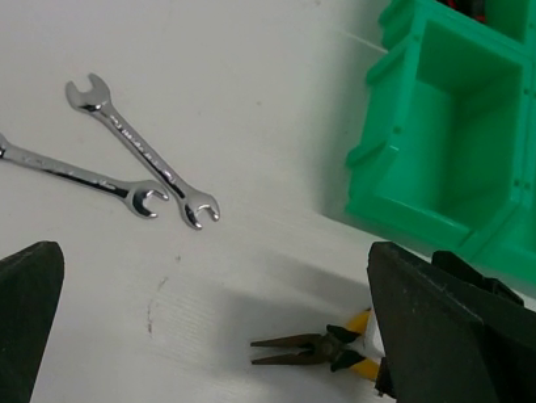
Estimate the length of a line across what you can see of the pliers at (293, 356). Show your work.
Physical span: about 7.9 cm
Edges: (252, 362), (350, 348)
Span in the image = sqrt((350 - 252)^2 + (362 - 348)^2) = 99 px
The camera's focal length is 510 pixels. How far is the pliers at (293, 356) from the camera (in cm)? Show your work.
Distance from the camera = focal length * physical span / span in the image = 510 * 7.9 / 99 = 40.7 cm
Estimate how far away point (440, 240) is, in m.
0.419
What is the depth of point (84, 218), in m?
0.375
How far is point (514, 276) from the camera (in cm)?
43.4
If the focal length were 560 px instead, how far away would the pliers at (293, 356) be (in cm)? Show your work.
Distance from the camera = focal length * physical span / span in the image = 560 * 7.9 / 99 = 44.7 cm
